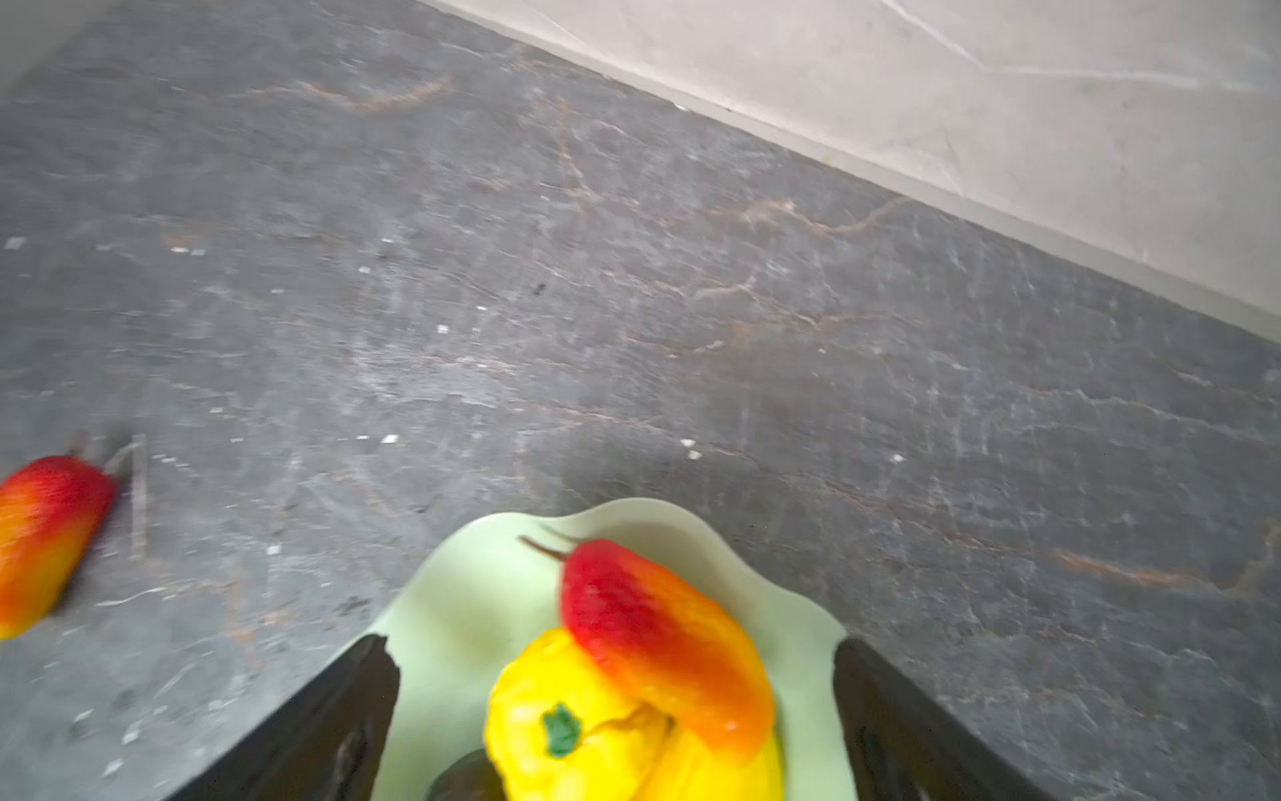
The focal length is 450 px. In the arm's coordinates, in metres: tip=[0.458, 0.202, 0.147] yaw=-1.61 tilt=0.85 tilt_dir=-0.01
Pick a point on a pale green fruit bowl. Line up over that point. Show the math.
Pale green fruit bowl: pixel (474, 607)
Where the gripper would land: (623, 632)
Offset right in the image ≈ -0.061 m
Offset up in the image ≈ 0.007 m
Image right, in the arm's axes = (cos(yaw), sin(yaw)) = (cos(-1.61), sin(-1.61)) = (-0.039, -0.999)
Image up, in the arm's axes = (-sin(yaw), cos(yaw)) = (0.999, -0.039)
Move = offset right × image right + offset up × image up = -0.061 × (-0.039, -0.999) + 0.007 × (0.999, -0.039) = (0.009, 0.061) m
New position = tip + move = (0.458, 0.202) + (0.009, 0.061) = (0.467, 0.263) m
Length of the move = √(0.009² + 0.061²) = 0.062 m
Lined up already (within 0.02 m)? 0.062 ≥ 0.02, so no
